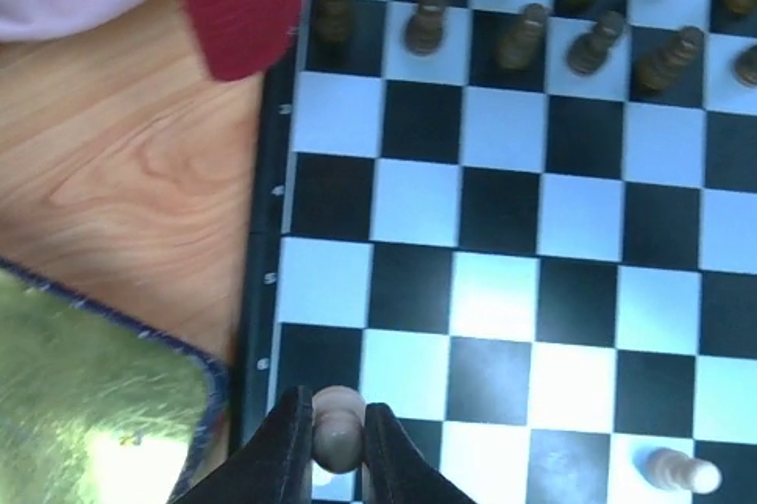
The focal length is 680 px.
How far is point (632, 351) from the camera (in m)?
0.254
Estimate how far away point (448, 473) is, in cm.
24.7
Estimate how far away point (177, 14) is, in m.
0.274
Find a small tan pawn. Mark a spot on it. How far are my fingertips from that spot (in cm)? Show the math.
Where the fingertips would meet: at (339, 409), depth ≈ 14.9 cm
Small tan pawn: at (590, 49), depth ≈ 24.9 cm
Ahead = object depth - fingertip depth = 24.9 - 14.9 = 10.0 cm
Right of the fingertips ≈ 9.3 cm
Down from the fingertips ≈ -12.1 cm
Straight-line distance = sqrt(ahead^2 + right^2 + down^2) = sqrt(10.0^2 + 9.3^2 + (-12.1)^2) = 18.2 cm
